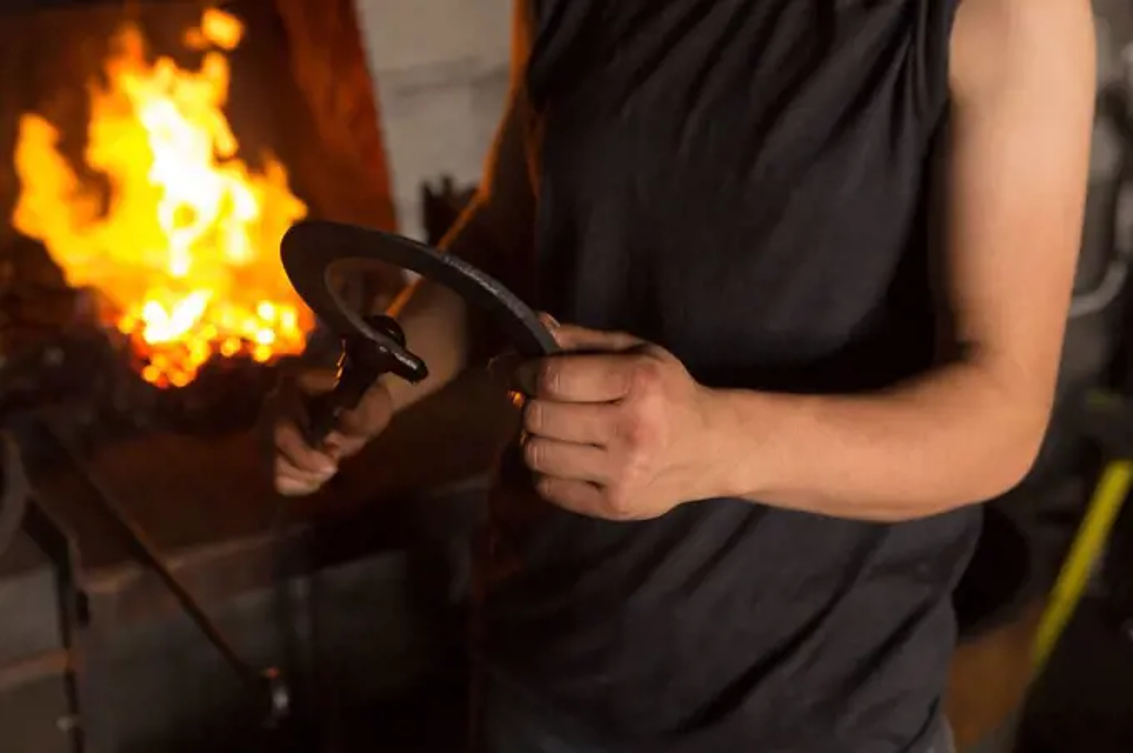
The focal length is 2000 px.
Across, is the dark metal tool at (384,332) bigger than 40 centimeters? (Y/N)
N
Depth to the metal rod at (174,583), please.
205 centimeters
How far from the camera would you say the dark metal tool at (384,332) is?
144 centimeters
